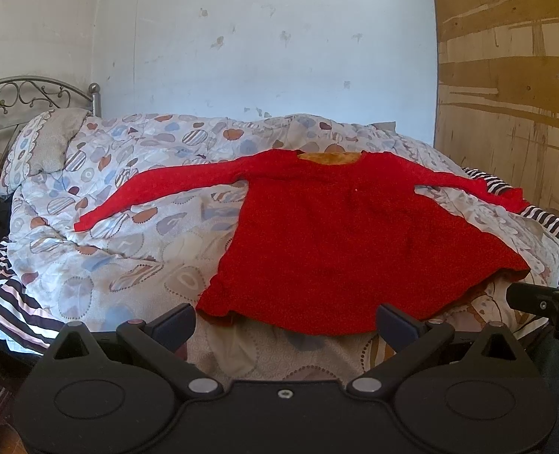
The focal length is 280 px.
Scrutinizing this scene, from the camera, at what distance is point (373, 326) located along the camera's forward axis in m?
0.215

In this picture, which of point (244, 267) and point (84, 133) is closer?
point (244, 267)

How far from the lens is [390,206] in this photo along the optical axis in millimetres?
415

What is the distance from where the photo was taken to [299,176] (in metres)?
0.556

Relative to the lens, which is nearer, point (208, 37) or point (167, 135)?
point (167, 135)

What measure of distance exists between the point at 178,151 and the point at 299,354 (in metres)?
0.643

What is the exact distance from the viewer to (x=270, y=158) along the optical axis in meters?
0.649

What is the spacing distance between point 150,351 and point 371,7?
73.49 inches

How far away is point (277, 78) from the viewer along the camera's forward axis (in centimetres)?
145.8

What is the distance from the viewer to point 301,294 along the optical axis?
0.259 metres

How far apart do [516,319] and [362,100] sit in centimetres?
154.4

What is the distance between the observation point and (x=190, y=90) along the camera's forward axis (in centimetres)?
150.5

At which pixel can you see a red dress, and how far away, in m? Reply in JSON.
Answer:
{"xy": [320, 249], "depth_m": 0.322}

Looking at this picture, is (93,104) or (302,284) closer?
(302,284)

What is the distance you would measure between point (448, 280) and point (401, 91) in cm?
157.1

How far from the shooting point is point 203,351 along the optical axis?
20.8 centimetres

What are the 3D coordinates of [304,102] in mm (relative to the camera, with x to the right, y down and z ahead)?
(139, -724, 1509)

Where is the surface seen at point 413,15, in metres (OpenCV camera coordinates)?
(0.802, -1.318, 1.195)
